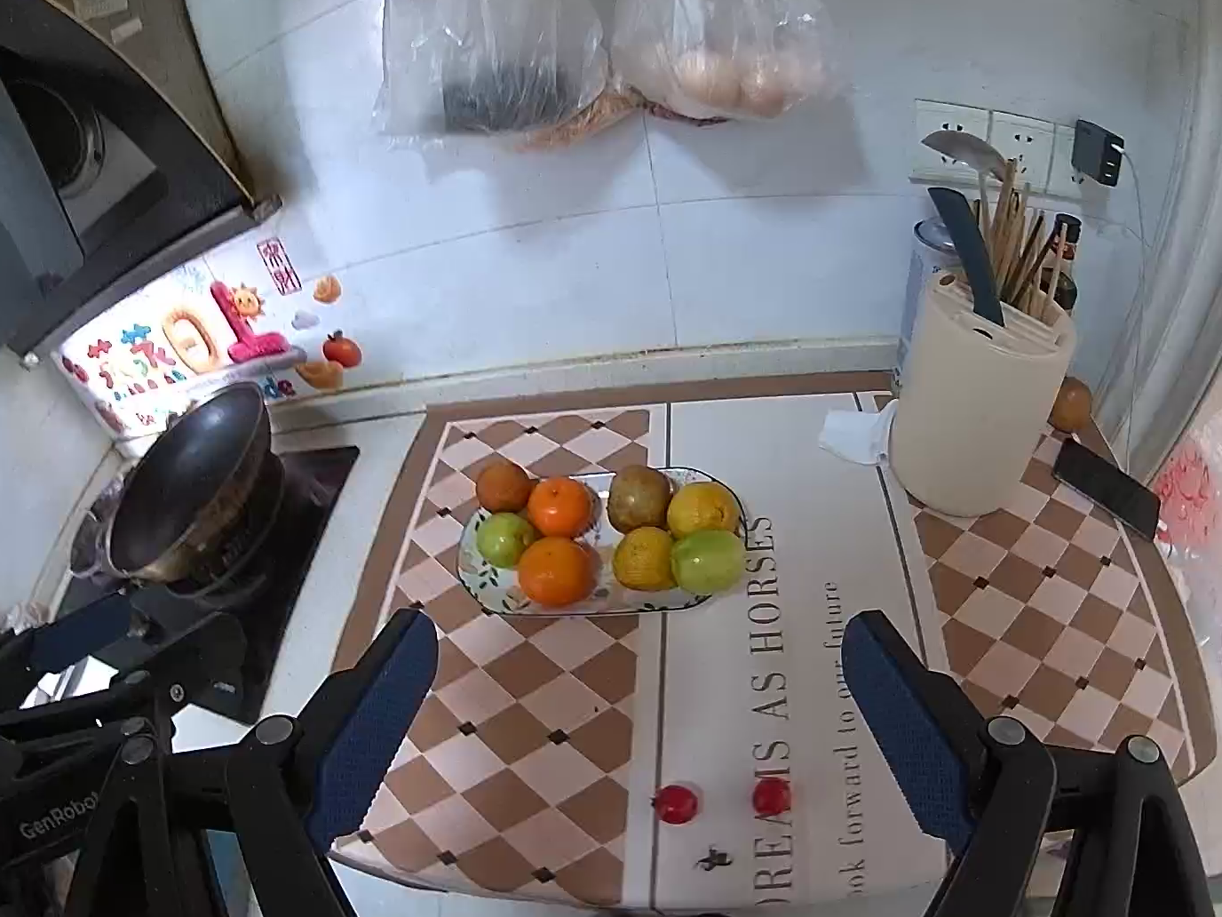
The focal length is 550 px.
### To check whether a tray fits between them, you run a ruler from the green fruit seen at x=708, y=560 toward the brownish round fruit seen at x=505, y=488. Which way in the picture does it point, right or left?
Left.

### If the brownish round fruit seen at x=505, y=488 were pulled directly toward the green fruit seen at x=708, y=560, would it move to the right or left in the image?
Right.

